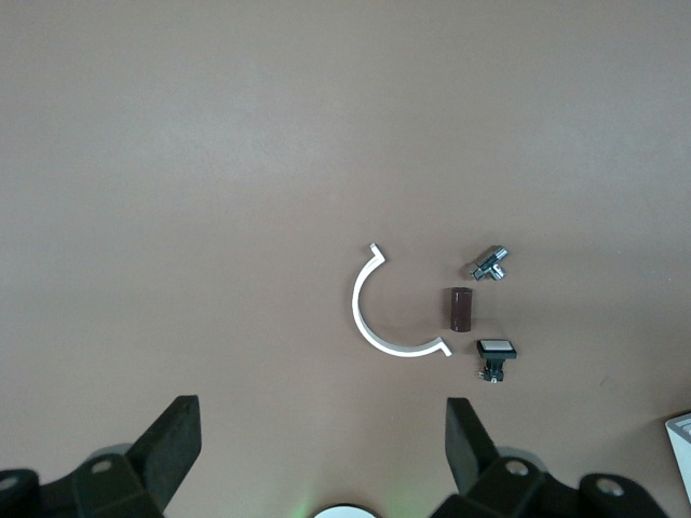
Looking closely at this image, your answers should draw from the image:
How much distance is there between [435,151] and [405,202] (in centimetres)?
8.2

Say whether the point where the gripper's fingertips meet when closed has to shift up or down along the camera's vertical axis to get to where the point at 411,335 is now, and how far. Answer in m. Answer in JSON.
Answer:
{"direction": "down", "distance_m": 0.047}

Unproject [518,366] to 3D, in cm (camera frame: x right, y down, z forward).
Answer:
(26.1, 15.8, 63.9)

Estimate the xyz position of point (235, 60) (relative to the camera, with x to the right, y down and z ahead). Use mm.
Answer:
(-157, -282, 578)

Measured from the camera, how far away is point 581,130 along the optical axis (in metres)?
0.572

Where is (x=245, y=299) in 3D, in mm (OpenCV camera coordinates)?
(-158, 55, 641)

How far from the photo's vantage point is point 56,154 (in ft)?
2.015

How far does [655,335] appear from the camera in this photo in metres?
0.620

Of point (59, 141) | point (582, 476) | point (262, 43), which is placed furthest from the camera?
point (582, 476)

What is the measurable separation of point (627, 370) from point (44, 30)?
98.4cm

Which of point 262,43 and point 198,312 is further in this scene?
point 198,312

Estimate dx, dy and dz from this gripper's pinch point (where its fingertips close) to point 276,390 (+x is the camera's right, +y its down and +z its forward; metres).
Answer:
(-0.104, 0.139, 0.502)

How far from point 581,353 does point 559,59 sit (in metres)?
0.423

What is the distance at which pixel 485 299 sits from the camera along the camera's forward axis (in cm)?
62.2

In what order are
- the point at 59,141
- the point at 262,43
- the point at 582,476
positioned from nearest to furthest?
the point at 262,43
the point at 59,141
the point at 582,476

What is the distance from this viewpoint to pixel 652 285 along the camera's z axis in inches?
23.87

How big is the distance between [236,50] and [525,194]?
451 mm

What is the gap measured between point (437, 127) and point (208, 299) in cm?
42.3

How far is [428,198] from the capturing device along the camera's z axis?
0.599 meters

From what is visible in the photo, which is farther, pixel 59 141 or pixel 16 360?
pixel 16 360

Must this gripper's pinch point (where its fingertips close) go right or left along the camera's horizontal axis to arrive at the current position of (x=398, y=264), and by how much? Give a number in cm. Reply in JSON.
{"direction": "right", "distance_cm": 8.4}

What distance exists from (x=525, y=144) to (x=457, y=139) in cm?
9.4

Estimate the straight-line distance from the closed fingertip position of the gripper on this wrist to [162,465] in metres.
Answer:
0.061

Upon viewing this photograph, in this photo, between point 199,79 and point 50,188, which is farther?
point 50,188

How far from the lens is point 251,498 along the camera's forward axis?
706 mm

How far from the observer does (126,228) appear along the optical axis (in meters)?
0.629

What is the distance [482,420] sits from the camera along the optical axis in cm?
65.9
